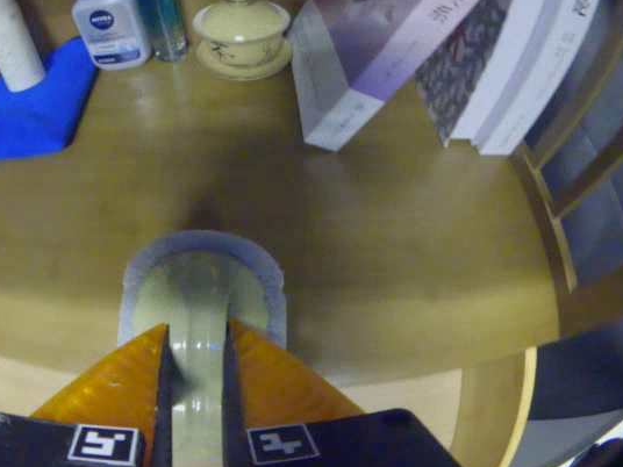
Tell me how far into the scene the desk @ column 378, row 244 sits, measured from the camera.
1: 14.9 centimeters
2: 44.6 centimeters
3: 77.2 centimeters
4: 25.7 centimeters
Answer:
4: 25.7 centimeters
Which is nearer in depth, the spot at pixel column 149, row 385 or the leaning books @ column 448, row 15?
1: the spot at pixel column 149, row 385
2: the leaning books @ column 448, row 15
Answer:
1: the spot at pixel column 149, row 385
Is the lidded cup @ column 242, row 34 in front of the spot at pixel column 277, row 95, as seen from the camera?
1: Yes
2: No
Answer:
1: Yes
Let me know the depth of the spot at pixel column 71, row 331.
1: 4.3 centimeters
2: 20.0 centimeters
3: 9.2 centimeters
Answer:
2: 20.0 centimeters
Taking depth into account, what's the distance between the lidded cup @ column 242, row 34 and the leaning books @ column 448, row 15?
1: 8.4 centimeters
2: 4.3 centimeters
3: 16.6 centimeters
4: 2.2 centimeters
Answer:
3: 16.6 centimeters
How far into the scene is the blue cloth @ column 23, row 109, counting from the camera?
1: 24.1 centimeters
2: 45.2 centimeters
3: 84.9 centimeters
Answer:
1: 24.1 centimeters
Is the spot at pixel column 300, row 399 more in the foreground than the spot at pixel column 417, row 350?
1: Yes
2: No
Answer:
1: Yes
